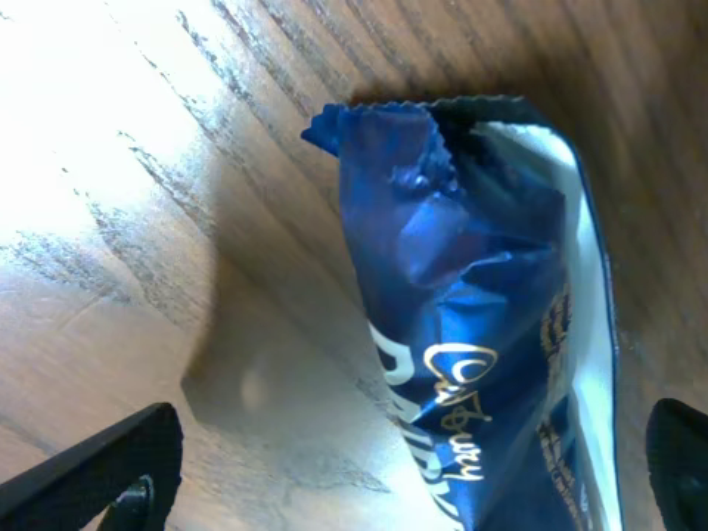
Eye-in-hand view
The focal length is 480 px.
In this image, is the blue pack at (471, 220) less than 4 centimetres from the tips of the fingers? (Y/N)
N
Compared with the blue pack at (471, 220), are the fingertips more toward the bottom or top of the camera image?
bottom
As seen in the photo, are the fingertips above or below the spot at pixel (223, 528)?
above
